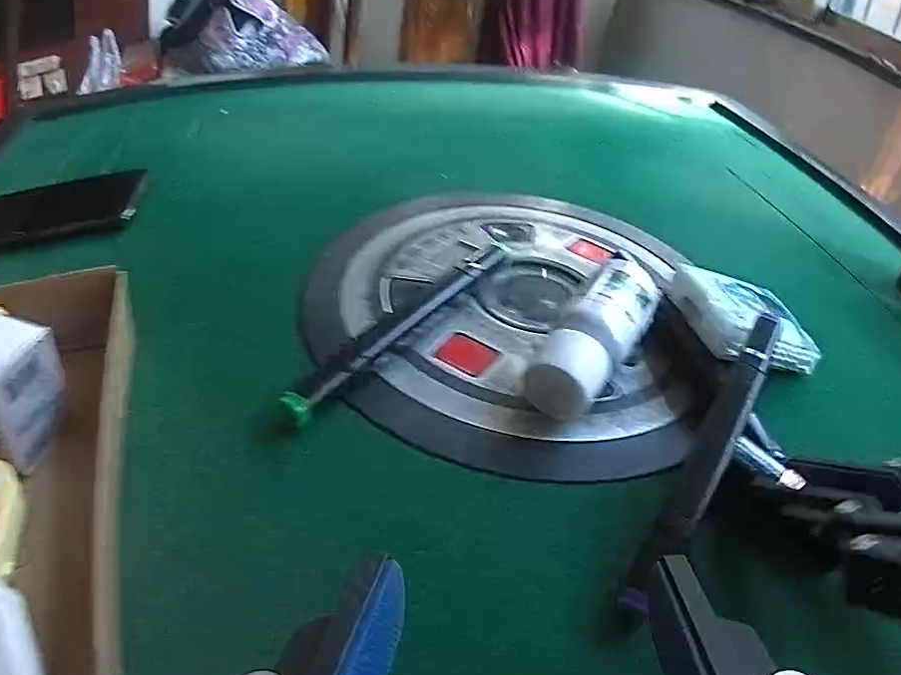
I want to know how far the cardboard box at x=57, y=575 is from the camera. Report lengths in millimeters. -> 149 mm
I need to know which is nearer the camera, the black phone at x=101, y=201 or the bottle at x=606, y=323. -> the bottle
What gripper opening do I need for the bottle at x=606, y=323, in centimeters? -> 2.9 cm
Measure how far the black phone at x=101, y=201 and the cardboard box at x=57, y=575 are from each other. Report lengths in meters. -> 0.260 m
